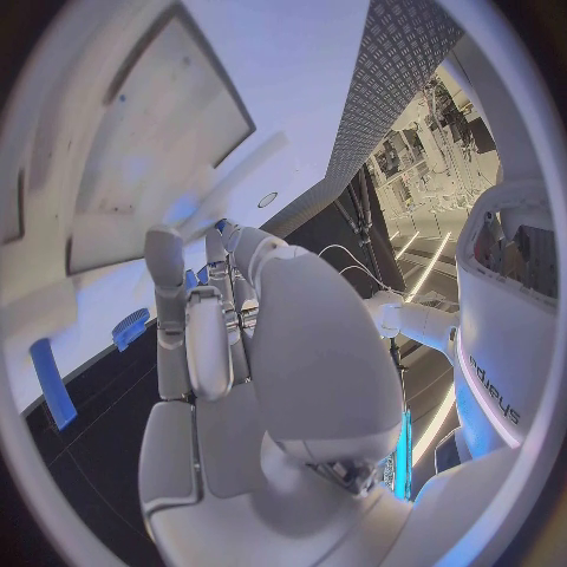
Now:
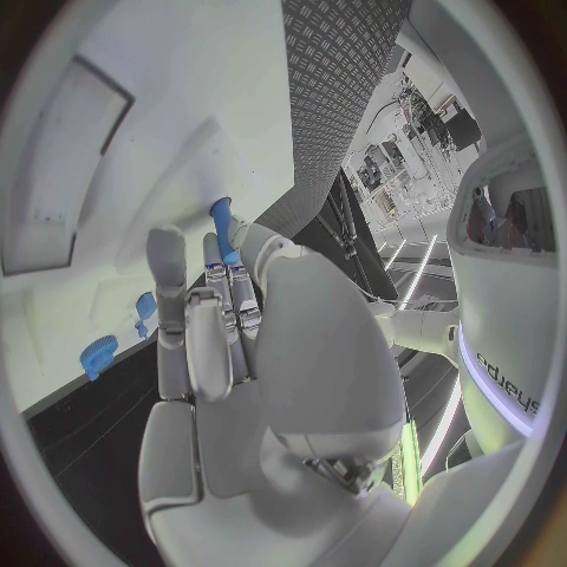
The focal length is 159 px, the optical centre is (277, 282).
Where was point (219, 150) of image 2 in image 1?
[279, 155]
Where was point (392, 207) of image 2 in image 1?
[408, 197]
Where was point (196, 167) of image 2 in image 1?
[259, 168]
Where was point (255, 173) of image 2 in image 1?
[299, 171]
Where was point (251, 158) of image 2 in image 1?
[299, 160]
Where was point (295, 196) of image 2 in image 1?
[322, 186]
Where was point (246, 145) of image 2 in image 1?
[299, 151]
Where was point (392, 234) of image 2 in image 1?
[406, 224]
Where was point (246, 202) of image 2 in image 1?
[284, 193]
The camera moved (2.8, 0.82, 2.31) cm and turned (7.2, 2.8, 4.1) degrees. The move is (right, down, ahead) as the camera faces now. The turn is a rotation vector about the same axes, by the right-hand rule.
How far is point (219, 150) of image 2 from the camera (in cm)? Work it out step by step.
Same point in image 1: (279, 155)
Lens distortion: too large to triangulate
Depth ≈ 8.2 cm
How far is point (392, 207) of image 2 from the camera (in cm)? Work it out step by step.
Same point in image 1: (408, 197)
Lens distortion: too large to triangulate
Depth ≈ 265.7 cm
